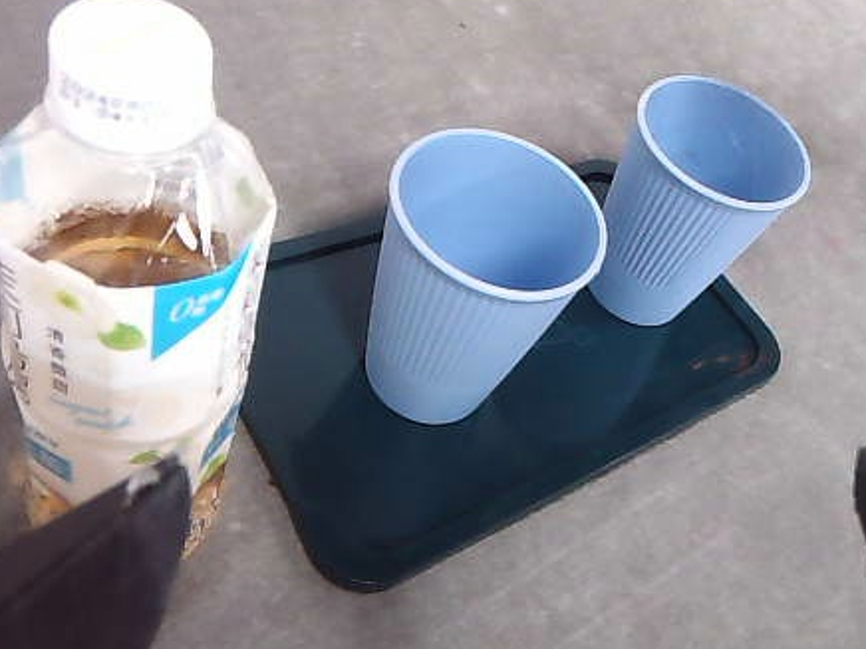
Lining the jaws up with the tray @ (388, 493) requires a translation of 56 millimetres left and 145 millimetres down.
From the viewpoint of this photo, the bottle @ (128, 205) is 191 millimetres away.
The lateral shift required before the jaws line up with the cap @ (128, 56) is 78 millimetres left.
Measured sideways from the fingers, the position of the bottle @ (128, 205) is 85 millimetres left.
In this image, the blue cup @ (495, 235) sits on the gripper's left.
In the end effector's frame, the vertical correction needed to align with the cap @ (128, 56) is 47 millimetres up.
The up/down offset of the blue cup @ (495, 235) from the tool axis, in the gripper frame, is 53 millimetres down.
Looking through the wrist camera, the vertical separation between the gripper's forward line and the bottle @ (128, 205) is 15 millimetres up.
